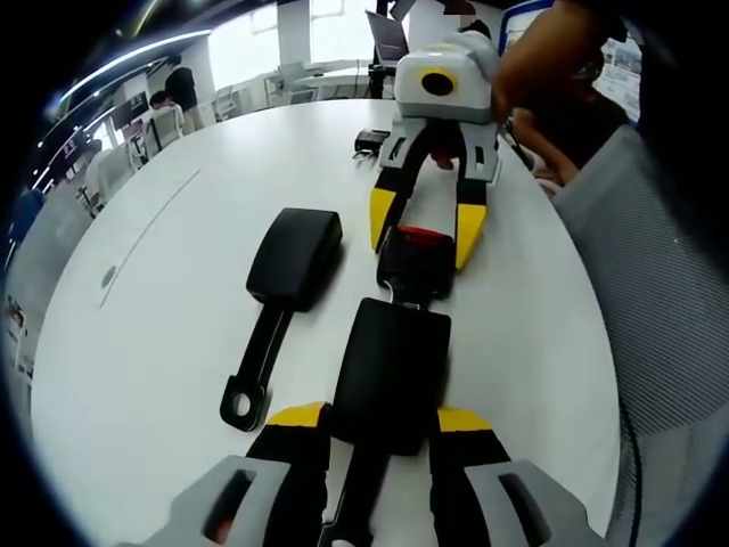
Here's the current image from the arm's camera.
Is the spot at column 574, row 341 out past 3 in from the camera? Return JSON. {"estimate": true}
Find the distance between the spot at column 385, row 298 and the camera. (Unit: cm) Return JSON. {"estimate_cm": 16.3}
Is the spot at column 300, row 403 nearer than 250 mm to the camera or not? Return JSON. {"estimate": true}
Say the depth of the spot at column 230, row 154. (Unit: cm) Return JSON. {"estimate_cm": 32.8}
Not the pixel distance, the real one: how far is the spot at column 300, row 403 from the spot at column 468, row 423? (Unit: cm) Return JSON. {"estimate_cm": 9.2}
